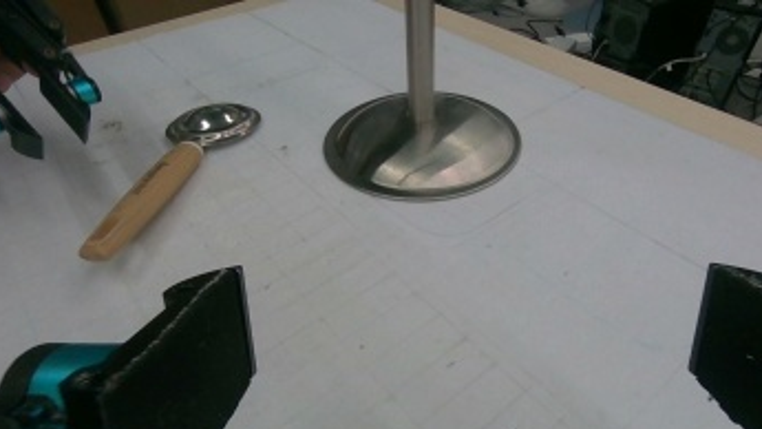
> How wide is the wooden handle from the gripper's point of view, in cm?
2.0 cm
> Report the depth value at the wooden handle. Report lengths in cm.
28.8 cm
